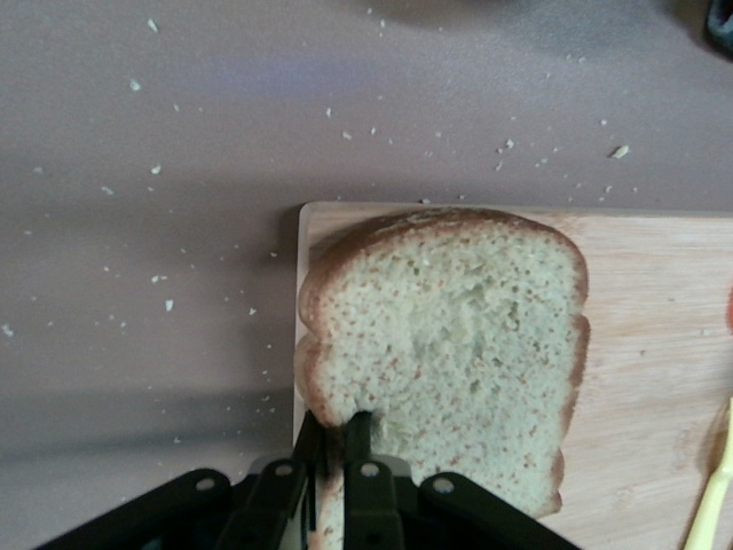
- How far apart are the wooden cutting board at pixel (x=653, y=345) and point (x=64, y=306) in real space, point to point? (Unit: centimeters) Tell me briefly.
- I'd say 23.9 cm.
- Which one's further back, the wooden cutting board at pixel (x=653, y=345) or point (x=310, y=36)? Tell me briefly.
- It would be the wooden cutting board at pixel (x=653, y=345).
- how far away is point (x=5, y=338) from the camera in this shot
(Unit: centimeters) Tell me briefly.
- Its depth is about 13.9 cm.
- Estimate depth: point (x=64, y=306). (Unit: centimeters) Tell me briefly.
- Looks like 14.0 cm.
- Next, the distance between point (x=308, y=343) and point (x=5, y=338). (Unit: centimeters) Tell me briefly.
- Around 9.6 cm, point to point.
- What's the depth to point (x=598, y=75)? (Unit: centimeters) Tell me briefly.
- Roughly 16.6 cm.
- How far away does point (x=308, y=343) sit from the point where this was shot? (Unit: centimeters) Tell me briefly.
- The depth is 14.0 cm.
